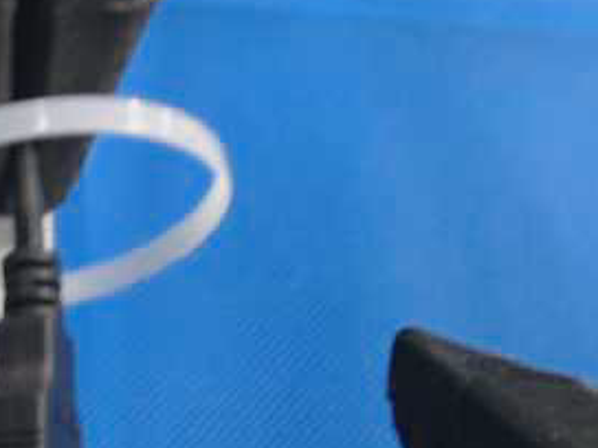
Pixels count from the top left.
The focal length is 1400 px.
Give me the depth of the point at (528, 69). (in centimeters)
30.3 centimetres

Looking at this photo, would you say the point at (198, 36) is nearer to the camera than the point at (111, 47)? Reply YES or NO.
NO

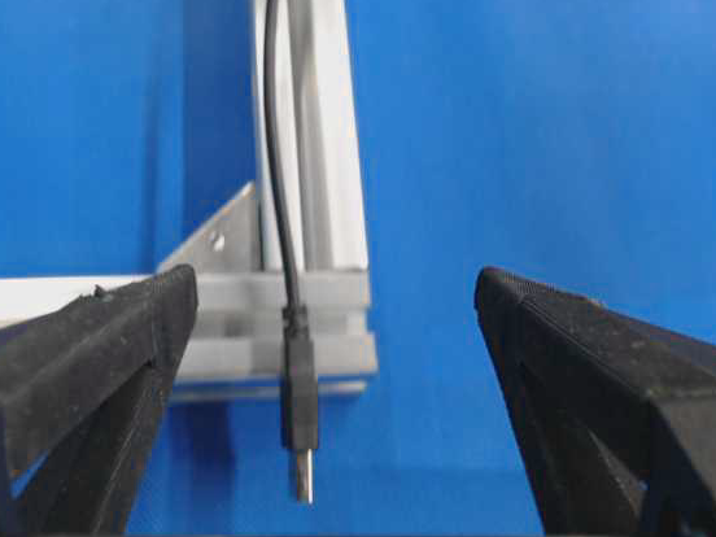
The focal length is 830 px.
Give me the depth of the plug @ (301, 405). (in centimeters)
20.4 centimetres

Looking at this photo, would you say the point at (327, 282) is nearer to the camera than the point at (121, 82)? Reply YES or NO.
YES

